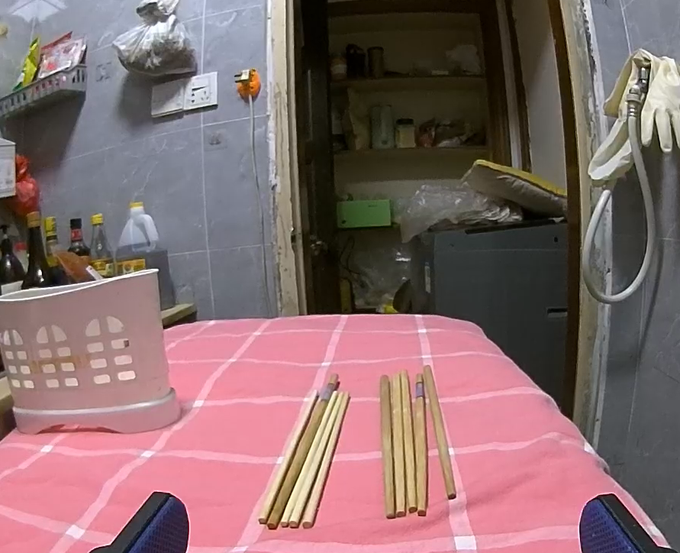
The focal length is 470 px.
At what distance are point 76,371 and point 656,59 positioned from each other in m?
1.04

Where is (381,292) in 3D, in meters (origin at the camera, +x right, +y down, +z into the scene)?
(0.201, 0.080, 2.300)

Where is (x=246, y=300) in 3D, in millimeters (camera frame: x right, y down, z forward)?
(-217, 52, 1076)

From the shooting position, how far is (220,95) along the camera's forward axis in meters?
1.03

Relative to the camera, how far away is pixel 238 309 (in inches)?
42.52

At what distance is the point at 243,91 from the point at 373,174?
4.447 ft

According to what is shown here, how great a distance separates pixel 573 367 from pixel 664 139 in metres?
0.64

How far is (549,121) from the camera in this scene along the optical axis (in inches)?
64.89

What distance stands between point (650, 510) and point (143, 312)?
1.10 metres

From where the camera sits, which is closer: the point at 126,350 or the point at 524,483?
the point at 524,483

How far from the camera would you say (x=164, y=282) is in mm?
1025

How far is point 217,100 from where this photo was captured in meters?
1.03

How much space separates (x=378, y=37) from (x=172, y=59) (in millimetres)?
1571

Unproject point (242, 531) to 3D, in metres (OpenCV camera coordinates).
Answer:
(-0.053, 0.127, 0.210)

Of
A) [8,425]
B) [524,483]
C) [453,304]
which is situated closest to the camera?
[524,483]

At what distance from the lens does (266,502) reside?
236 mm

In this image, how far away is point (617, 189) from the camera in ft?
3.02

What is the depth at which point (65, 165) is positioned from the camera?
1087 millimetres

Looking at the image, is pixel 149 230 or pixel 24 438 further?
pixel 149 230

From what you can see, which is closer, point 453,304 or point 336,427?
point 336,427

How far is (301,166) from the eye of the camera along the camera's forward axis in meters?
1.15

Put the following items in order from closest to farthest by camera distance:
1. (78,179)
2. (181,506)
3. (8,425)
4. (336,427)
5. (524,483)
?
1. (181,506)
2. (524,483)
3. (336,427)
4. (8,425)
5. (78,179)

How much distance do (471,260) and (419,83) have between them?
1277 millimetres
